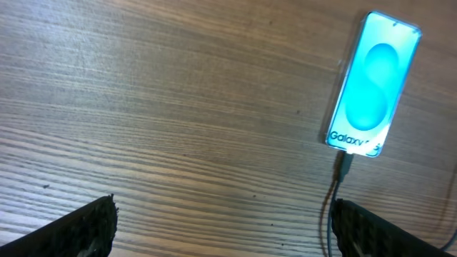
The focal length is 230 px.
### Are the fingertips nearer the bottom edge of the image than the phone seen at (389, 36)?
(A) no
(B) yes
(B) yes

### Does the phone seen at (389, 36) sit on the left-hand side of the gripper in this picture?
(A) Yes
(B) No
(B) No

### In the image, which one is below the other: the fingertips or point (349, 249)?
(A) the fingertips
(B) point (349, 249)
(B) point (349, 249)

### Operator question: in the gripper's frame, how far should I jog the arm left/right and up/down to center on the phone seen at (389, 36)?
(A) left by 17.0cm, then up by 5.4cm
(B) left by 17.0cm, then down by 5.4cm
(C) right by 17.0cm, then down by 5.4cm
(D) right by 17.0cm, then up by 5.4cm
(D) right by 17.0cm, then up by 5.4cm

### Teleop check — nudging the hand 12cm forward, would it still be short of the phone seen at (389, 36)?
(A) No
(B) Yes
(B) Yes

